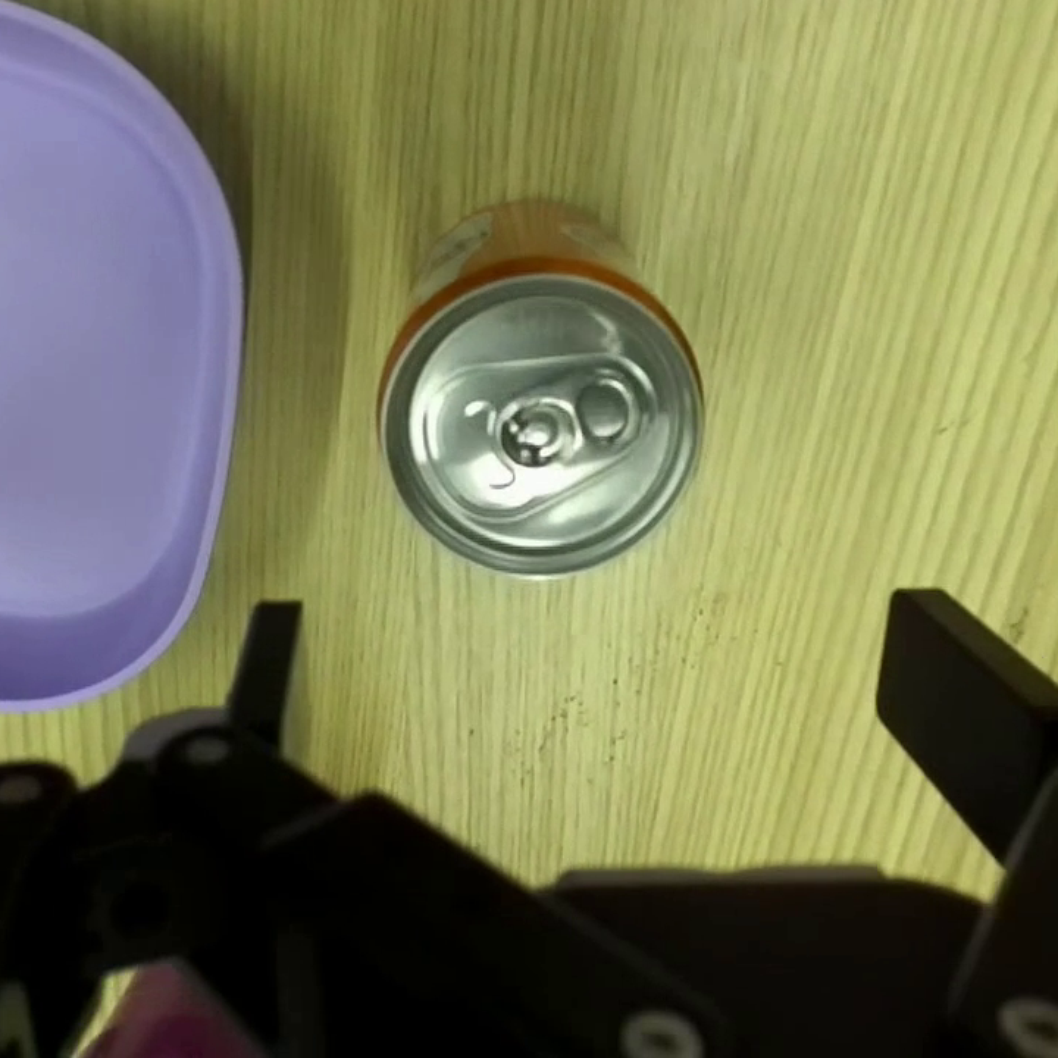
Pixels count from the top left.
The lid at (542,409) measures 53 millimetres across.
